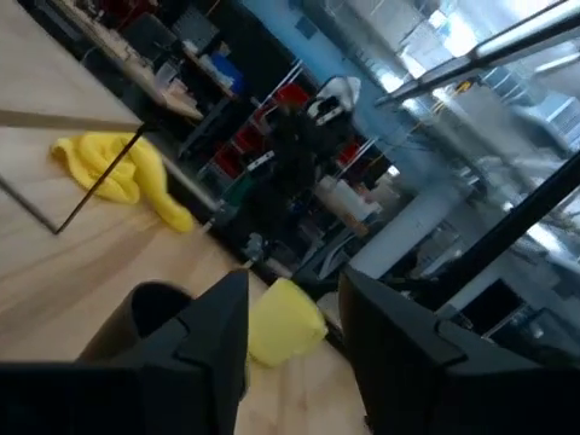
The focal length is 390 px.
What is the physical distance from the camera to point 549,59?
11.005ft

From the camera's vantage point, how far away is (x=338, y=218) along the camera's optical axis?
2.69 m

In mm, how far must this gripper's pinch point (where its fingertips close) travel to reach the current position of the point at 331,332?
739

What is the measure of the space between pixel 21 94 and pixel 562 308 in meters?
5.73

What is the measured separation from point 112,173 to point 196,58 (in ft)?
13.58

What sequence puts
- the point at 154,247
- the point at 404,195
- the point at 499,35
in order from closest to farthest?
the point at 154,247 → the point at 499,35 → the point at 404,195

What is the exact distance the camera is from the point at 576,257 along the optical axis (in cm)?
457.2

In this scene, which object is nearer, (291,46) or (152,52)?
(152,52)

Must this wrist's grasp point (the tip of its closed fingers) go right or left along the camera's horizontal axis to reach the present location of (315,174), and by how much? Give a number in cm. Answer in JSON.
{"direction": "right", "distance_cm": 4.1}

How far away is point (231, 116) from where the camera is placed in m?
4.55

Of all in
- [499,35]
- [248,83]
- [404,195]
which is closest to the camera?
[499,35]

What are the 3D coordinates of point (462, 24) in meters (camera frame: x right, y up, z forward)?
(1.581, 1.778, 3.720)

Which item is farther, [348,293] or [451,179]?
[451,179]

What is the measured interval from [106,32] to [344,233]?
79.57 inches

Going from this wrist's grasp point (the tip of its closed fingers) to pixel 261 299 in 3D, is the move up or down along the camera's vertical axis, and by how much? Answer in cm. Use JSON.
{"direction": "down", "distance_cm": 9.0}

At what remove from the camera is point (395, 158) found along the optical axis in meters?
4.92

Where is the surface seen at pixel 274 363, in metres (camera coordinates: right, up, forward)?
(-0.021, -0.197, 0.526)

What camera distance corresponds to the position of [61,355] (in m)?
0.28

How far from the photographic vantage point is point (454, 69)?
11.204ft

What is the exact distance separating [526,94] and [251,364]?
3.98m

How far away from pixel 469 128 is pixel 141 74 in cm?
393.5

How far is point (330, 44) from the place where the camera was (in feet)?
15.36

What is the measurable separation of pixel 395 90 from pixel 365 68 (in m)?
0.44

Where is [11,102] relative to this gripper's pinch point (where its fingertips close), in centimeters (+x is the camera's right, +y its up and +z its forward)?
(-15.0, 8.2, 8.7)

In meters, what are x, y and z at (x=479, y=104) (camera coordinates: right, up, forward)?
(1.973, 1.184, 4.241)

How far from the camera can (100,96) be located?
32.8 centimetres

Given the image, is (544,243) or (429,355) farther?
(544,243)
